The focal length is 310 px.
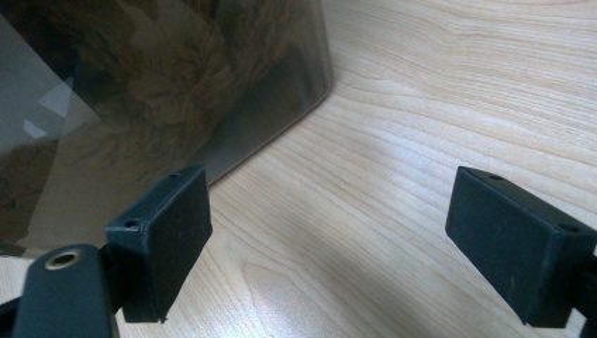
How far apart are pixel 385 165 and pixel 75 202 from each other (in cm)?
14.6

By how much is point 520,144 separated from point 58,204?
207mm

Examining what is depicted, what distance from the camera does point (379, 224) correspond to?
5.47 inches

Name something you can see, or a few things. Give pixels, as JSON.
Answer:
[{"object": "clear wall", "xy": [175, 78]}]

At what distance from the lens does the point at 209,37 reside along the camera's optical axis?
0.13 meters

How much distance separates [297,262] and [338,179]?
46mm

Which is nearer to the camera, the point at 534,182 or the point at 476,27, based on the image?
the point at 534,182

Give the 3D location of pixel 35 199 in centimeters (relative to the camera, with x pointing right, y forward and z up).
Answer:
(-11.0, 12.7, -1.3)

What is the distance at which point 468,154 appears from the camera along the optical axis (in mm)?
142

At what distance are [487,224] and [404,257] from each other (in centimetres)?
5.5

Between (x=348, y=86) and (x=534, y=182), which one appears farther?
(x=348, y=86)

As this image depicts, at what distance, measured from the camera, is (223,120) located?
15.6 cm

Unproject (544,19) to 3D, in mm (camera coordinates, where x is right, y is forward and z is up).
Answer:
(135, 167, 82)

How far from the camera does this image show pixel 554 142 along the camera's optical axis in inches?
5.20

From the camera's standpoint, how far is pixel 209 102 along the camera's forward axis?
0.14 meters

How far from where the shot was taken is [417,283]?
122 mm

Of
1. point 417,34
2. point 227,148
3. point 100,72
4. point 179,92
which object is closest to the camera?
point 100,72

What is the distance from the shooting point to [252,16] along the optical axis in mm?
132
